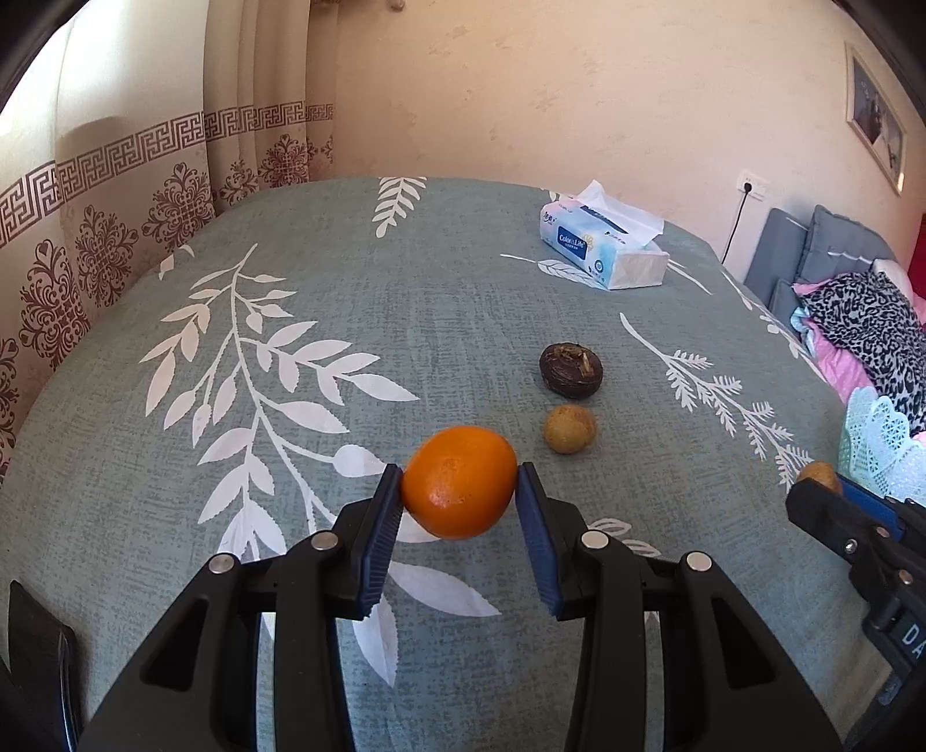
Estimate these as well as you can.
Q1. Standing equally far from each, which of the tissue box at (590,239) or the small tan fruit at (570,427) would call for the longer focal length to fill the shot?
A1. the small tan fruit

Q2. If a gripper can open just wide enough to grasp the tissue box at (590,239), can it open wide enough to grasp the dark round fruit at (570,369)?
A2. yes

